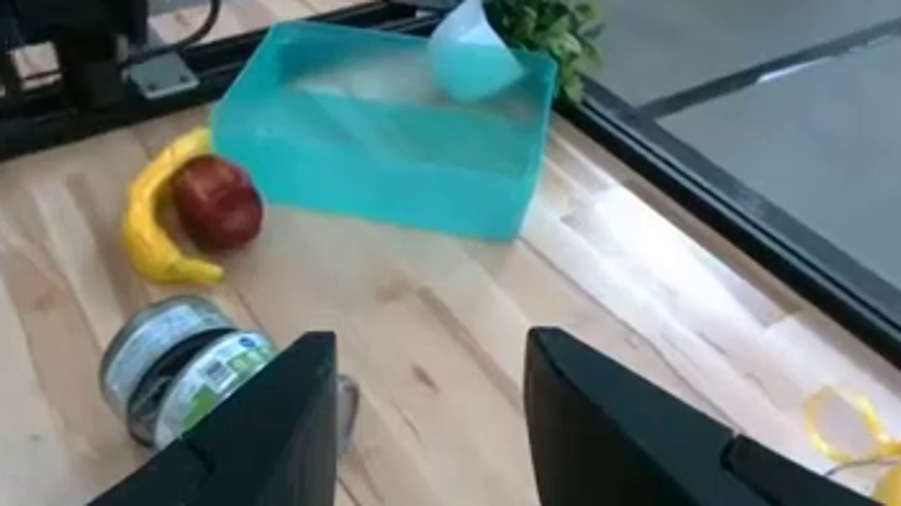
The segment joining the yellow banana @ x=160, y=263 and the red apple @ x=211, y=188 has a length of 6.4 centimetres.
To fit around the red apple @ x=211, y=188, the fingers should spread 5.7 centimetres.
